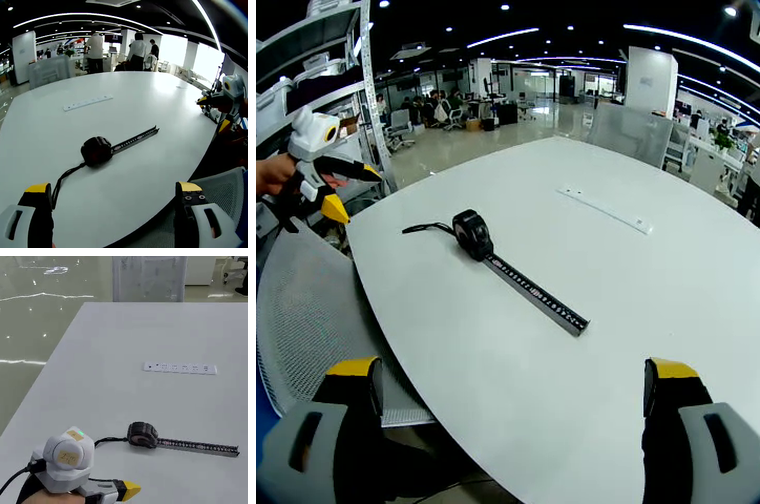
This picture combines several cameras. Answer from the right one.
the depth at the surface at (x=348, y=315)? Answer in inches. Approx. 12.1 in.
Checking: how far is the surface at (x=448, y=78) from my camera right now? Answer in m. Approx. 4.706 m.
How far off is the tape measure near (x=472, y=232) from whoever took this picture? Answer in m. Approx. 0.406 m.
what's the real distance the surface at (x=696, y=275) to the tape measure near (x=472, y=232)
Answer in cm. Approx. 50.4 cm.
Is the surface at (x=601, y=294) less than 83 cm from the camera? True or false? True.
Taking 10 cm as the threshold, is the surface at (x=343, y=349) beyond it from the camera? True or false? True.
